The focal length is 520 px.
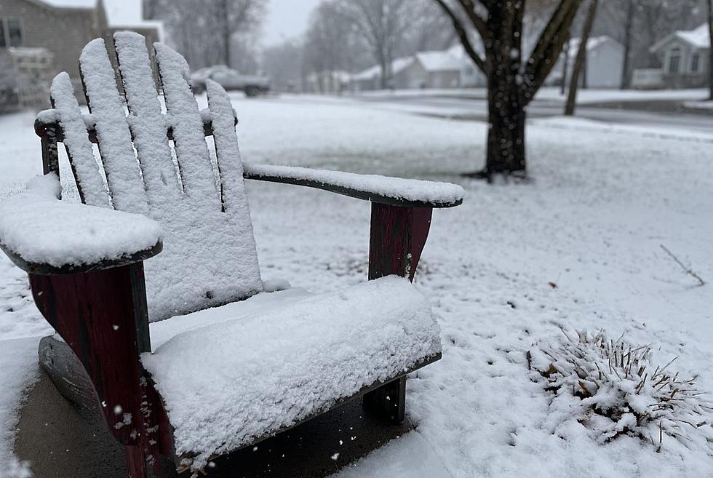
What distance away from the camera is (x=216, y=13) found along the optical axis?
3462 centimetres

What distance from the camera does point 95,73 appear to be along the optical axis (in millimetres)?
1707

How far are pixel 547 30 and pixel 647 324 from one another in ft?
14.1

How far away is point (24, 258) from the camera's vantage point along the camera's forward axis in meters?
0.84

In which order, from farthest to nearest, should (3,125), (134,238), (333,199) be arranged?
(3,125) → (333,199) → (134,238)

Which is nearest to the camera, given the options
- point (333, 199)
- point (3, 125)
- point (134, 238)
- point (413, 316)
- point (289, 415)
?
point (134, 238)

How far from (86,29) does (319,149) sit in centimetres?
1242

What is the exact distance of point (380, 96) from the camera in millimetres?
33500

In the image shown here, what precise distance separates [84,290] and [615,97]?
99.1 ft

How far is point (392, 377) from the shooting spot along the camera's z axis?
1398 millimetres

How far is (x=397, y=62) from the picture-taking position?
60.2m

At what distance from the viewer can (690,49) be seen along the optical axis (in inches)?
1352

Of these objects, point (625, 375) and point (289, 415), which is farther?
point (625, 375)

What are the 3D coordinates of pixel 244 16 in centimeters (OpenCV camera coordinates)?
(-747, -1489, 3503)

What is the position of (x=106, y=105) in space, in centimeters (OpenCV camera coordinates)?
(-81, -43, 169)

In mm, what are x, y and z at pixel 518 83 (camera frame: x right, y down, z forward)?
(1808, -1739, 5852)

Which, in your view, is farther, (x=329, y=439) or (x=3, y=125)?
(x=3, y=125)

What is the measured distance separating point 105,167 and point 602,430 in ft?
5.89

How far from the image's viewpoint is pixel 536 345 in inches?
88.4

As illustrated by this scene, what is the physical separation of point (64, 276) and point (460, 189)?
3.25 ft

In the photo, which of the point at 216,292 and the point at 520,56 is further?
the point at 520,56

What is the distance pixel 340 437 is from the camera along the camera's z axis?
1.60m

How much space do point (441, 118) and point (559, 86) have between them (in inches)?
1119
